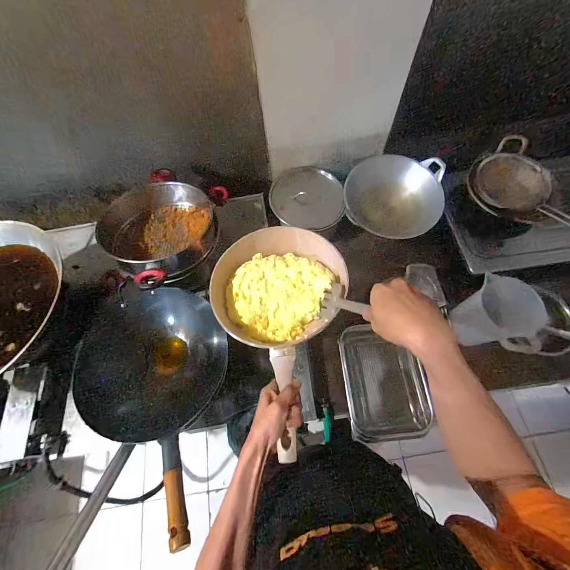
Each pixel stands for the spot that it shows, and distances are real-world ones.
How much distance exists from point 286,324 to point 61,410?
750 millimetres

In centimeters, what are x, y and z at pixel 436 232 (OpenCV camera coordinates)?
(47.3, -16.6, 87.9)

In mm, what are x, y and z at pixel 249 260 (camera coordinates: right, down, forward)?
(-89, -61, 713)

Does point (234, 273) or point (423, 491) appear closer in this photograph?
point (234, 273)

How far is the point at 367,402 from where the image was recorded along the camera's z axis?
805mm

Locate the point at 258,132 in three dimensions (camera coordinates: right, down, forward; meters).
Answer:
(-0.100, -0.566, 1.045)

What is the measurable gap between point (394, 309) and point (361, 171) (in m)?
0.779

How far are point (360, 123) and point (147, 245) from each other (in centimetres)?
78.1

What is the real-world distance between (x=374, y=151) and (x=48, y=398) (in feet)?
4.198

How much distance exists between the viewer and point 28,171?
100.3 centimetres

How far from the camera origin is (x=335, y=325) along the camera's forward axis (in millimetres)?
905

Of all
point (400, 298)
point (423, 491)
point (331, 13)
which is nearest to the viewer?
point (400, 298)

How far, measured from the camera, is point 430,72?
2.495ft

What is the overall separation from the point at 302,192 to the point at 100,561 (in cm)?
176.9

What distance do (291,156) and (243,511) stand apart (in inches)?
37.59

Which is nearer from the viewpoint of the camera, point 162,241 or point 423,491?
point 162,241

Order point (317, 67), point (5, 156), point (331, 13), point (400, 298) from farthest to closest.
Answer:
1. point (5, 156)
2. point (317, 67)
3. point (331, 13)
4. point (400, 298)

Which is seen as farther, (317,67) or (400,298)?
(317,67)

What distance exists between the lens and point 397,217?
0.987 meters

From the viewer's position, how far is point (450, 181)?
2.910ft

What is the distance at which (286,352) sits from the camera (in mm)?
545

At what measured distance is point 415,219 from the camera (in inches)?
39.38

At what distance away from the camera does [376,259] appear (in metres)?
0.909
